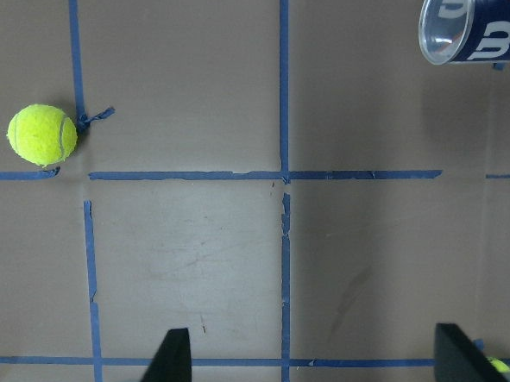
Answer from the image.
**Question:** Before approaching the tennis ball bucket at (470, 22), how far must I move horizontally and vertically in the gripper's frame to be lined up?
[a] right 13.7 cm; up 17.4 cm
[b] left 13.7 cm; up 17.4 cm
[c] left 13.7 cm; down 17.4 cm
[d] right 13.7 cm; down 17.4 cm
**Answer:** a

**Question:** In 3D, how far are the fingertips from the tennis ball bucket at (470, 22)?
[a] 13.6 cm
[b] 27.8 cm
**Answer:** b

